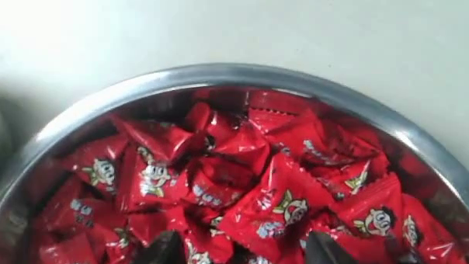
- Would reaching the steel bowl at (437, 178) require the gripper fingertips to move farther than 10 cm in a straight line? Return a boolean.
- False
- which way does the red candy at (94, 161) need to move to get to the steel bowl at (437, 178)? left or right?
- Right
